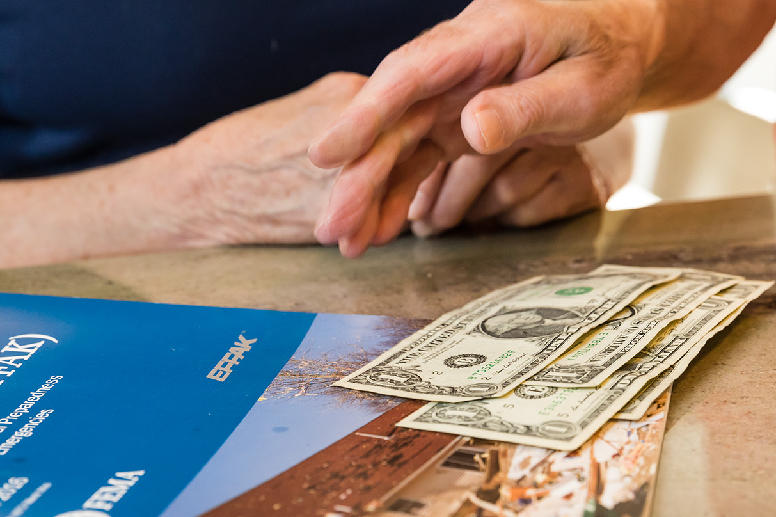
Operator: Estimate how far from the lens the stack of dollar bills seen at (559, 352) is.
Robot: approximately 16.1 in
